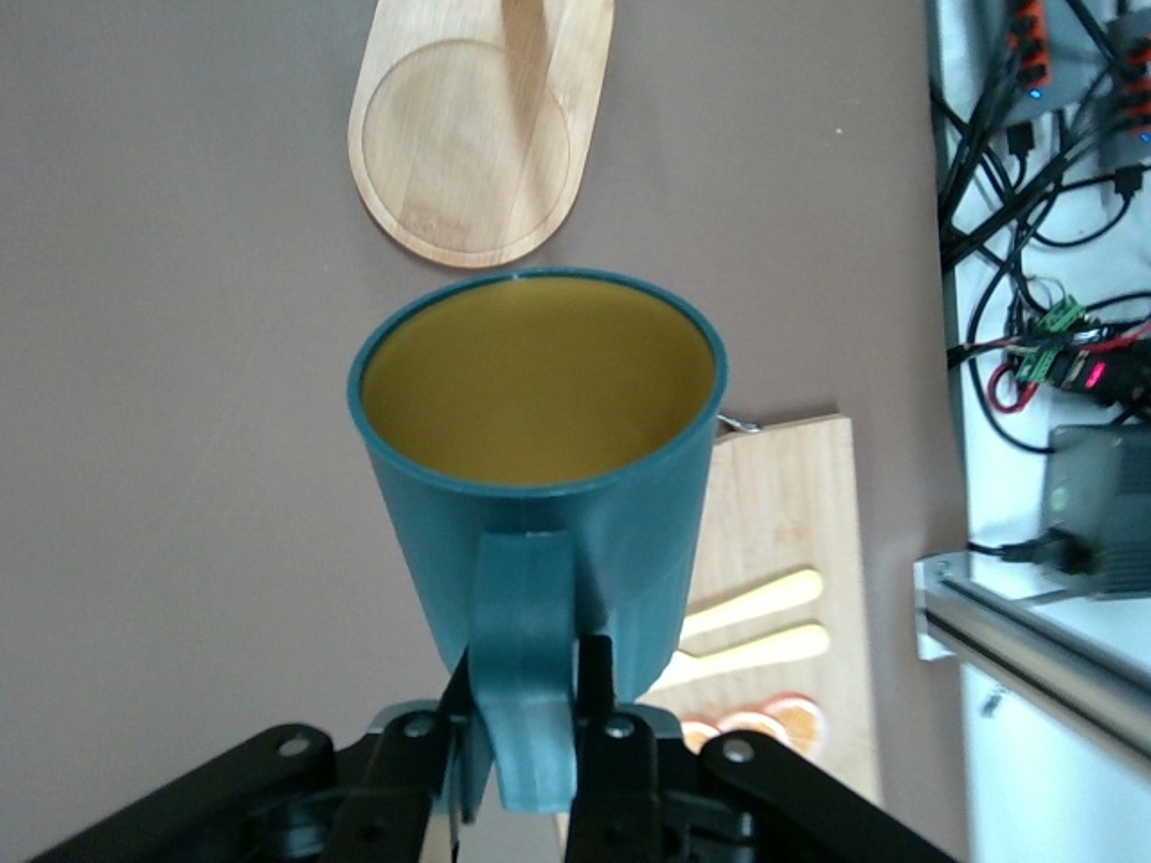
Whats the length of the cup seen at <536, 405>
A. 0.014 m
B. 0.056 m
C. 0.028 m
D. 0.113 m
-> D
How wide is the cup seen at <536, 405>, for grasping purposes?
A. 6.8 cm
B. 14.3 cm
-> A
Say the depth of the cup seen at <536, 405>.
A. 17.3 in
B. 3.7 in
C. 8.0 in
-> C
